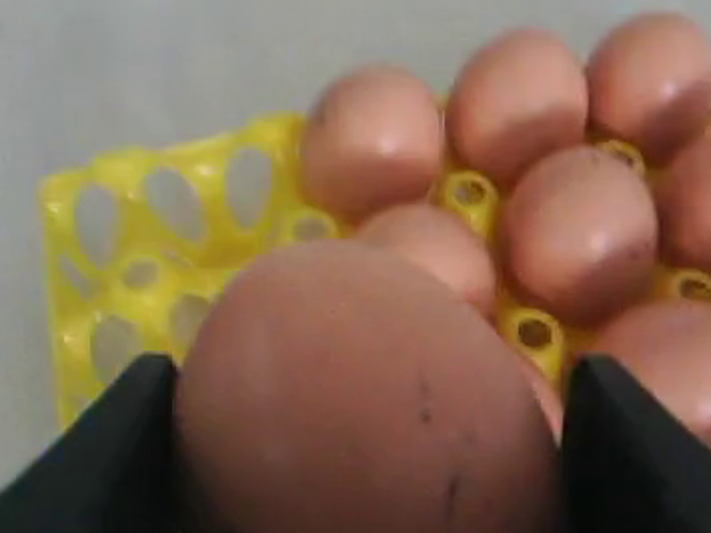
The depth of the brown egg @ 367,467 is 9.6cm.
The spot at 153,123 lies at roughly 37.2cm from the camera.
In this photo, of the spot at 195,75 and the spot at 459,517, the one closer to the camera is the spot at 459,517.
Between the spot at 109,241 and the spot at 701,377, the object deeper in the scene is the spot at 109,241.
Of the spot at 413,195 and the spot at 343,35, the one nearer the lens is the spot at 413,195.
The actual distance between the brown egg @ 367,467 and the spot at 153,123 is close to 29.6cm.
